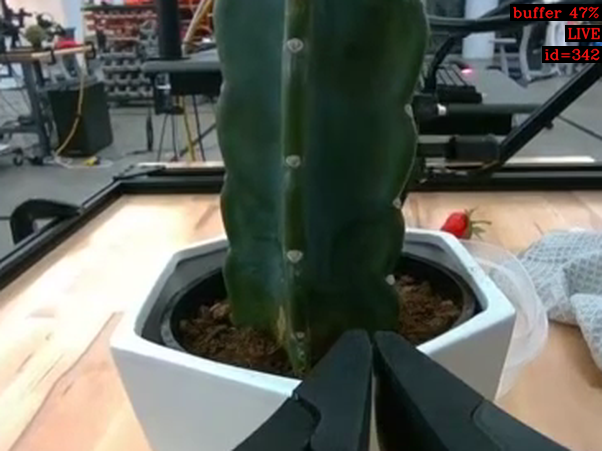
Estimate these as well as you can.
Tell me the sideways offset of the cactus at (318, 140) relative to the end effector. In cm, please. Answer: Left: 1.1 cm.
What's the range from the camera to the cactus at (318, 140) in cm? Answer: 15.5 cm.
